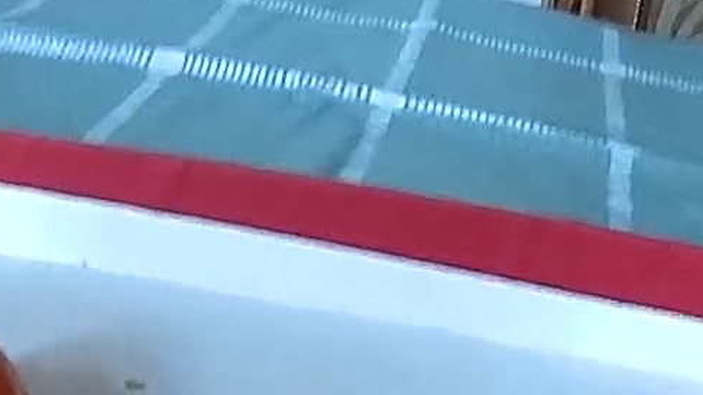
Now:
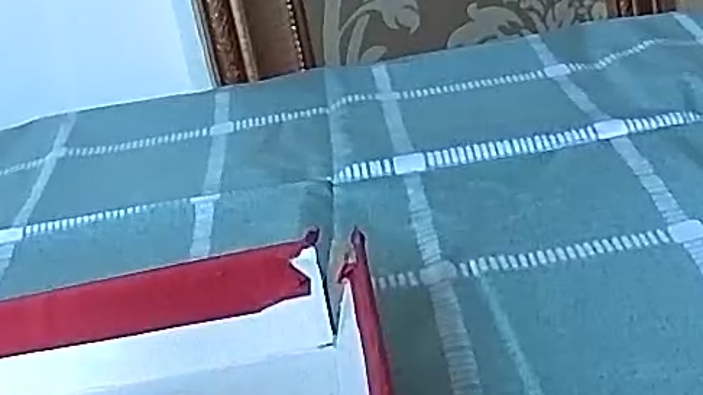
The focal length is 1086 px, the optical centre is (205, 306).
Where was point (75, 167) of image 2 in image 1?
[448, 48]
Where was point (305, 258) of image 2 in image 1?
out of view
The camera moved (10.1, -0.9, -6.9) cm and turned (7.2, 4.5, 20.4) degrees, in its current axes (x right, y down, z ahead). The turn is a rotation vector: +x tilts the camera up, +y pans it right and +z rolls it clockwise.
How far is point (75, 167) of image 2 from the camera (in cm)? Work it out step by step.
Same point in image 1: (448, 48)
Lens distortion: too large to triangulate
Estimated depth ≈ 54.6 cm
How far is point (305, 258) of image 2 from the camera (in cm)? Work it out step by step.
Same point in image 1: out of view, so can't triangulate
Estimated depth ≈ 31.8 cm
